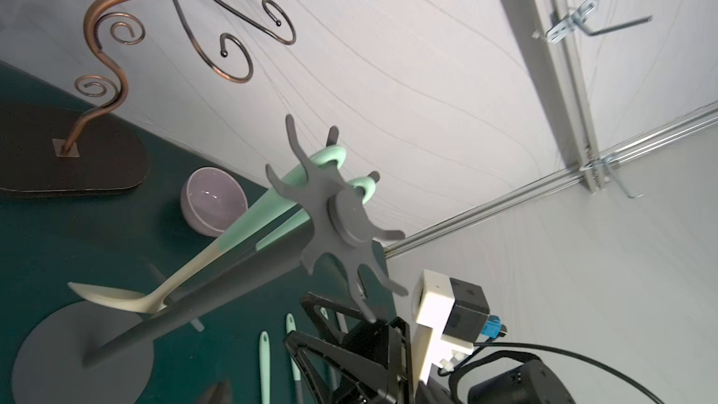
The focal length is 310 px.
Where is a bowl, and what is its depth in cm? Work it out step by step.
Position in the image: (212, 200)
Edges: (186, 221), (234, 178)
Span in pixels = √((234 − 186)² + (221 − 178)²) = 64 px
Real span ≈ 11.5 cm
Distance from the camera = focal length × real span / span in pixels = 310 × 11.5 / 64 = 55.7 cm
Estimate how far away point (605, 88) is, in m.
0.58
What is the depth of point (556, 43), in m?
0.43
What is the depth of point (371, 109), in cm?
57.3
